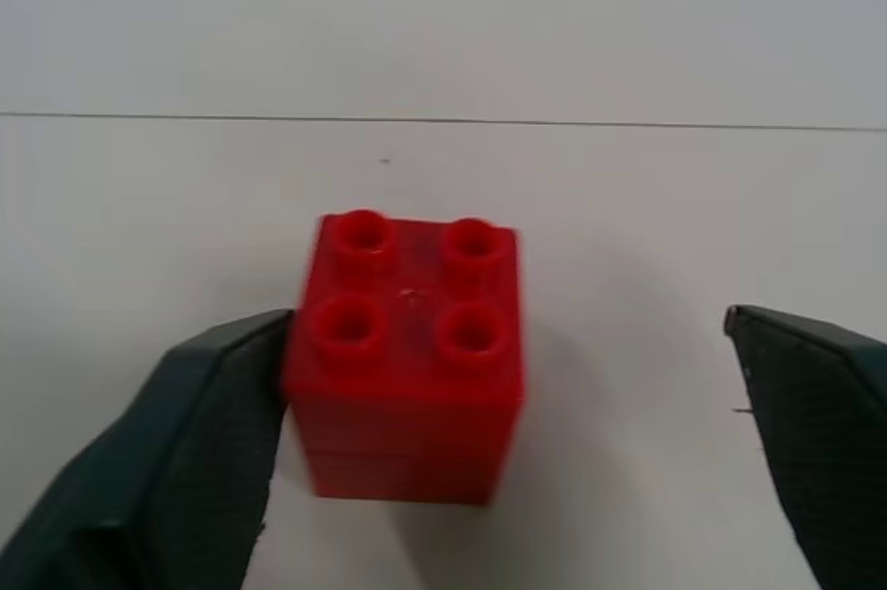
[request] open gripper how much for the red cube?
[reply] 31 millimeters.
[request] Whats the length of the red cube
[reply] 47 millimeters.
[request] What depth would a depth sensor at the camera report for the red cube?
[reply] 84 millimeters.
